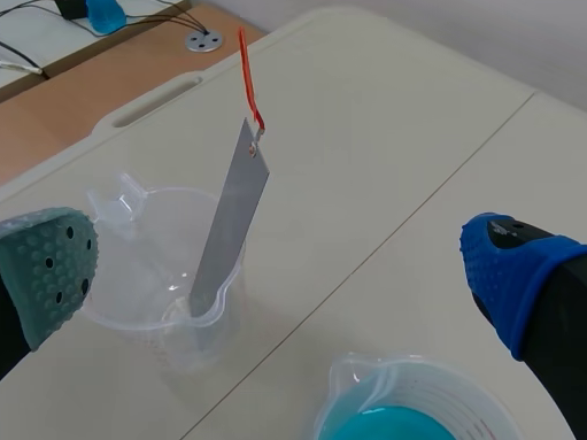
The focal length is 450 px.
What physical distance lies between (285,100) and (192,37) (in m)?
0.548

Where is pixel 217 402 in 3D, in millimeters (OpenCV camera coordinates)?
(-46, 112, 278)

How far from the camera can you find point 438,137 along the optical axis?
400 mm

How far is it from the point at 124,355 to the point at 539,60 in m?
0.572

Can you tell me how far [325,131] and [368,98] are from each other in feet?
0.207

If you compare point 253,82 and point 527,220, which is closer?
point 527,220

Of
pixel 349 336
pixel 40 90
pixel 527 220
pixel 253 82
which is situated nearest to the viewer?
pixel 349 336

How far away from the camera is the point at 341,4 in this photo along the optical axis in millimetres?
719

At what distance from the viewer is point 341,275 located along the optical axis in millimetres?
325

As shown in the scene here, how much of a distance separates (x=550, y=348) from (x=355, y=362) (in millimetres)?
216

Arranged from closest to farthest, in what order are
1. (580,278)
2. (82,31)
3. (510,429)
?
(580,278) < (510,429) < (82,31)

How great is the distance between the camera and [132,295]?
303 millimetres

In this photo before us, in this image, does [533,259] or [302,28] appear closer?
[533,259]

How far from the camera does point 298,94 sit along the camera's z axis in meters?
0.444

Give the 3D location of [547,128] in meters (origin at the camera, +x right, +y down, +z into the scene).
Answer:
(0.235, -0.085, 0.400)

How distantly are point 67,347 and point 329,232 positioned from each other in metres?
0.197

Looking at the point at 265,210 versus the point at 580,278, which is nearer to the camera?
the point at 580,278

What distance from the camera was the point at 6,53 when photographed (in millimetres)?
864

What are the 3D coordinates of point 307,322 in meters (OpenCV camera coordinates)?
(0.010, 0.069, 0.305)

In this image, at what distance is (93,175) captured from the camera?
38.8 cm

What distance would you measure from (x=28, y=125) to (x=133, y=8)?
35.4 cm

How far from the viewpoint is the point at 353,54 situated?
0.479m

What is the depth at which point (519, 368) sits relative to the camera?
0.912 ft
